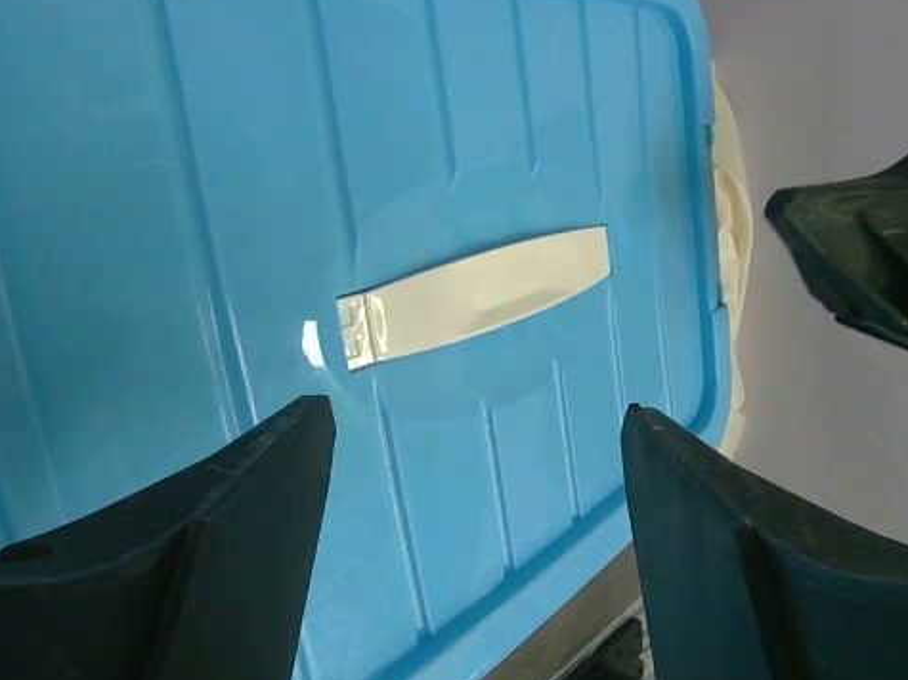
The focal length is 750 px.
Along the tool axis, the blue tray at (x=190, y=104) sits beyond the tool tip by 0.059 m.
In the photo, the blue tray is found to the left of the gripper.
